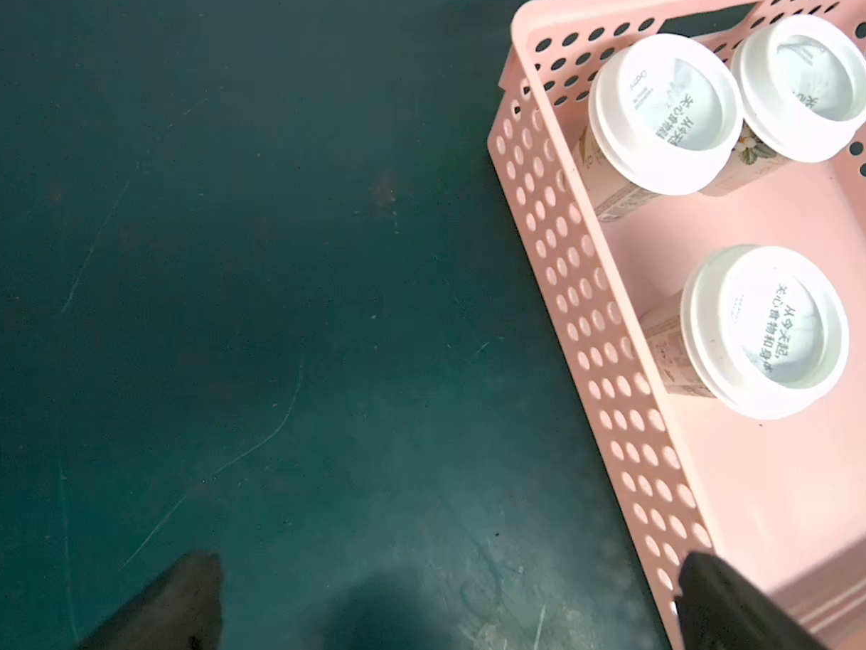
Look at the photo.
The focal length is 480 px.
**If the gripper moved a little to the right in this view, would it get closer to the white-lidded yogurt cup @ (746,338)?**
Yes

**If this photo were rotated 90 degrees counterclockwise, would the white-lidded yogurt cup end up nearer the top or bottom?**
Top

